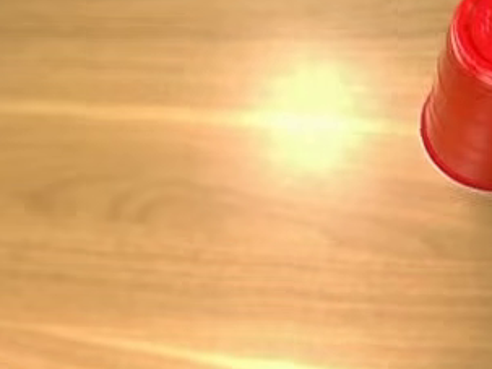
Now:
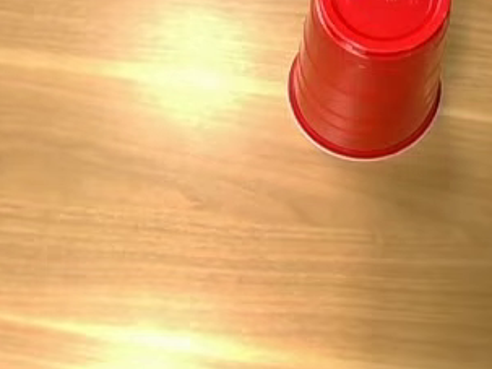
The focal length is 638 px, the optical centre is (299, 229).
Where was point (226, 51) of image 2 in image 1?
[358, 97]
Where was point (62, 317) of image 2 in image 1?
[209, 351]
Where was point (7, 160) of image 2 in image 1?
[160, 205]
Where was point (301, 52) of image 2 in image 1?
[434, 90]
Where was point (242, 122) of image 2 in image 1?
[376, 163]
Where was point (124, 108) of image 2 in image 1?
[264, 154]
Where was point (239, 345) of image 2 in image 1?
out of view
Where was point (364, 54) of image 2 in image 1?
out of view
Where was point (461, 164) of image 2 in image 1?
out of view
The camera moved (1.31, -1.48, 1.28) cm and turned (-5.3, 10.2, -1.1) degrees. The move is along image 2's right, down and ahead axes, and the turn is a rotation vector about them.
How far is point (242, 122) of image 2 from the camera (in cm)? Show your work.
Match in image 1: (376, 163)
Lens distortion: small
Without the rotation = (376, 163) rotated by (5.3, -10.2, 1.1) degrees = (264, 103)
Disparity in x = 264 - 242 = 22 px
Pixels from centre = 264 - 299 = -35 px
Depth = (focal length × move right - pixels from centre × move ahead) / disparity = (638 × 1.31 - (-35) × 1.28) / 22 = (835.78 - (-44.8)) / 22 = 880.58 / 22 = 40.0 cm
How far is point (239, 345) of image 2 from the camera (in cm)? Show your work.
Match in image 1: out of view, so can't triangulate
Estimated depth ≈ 37.3 cm
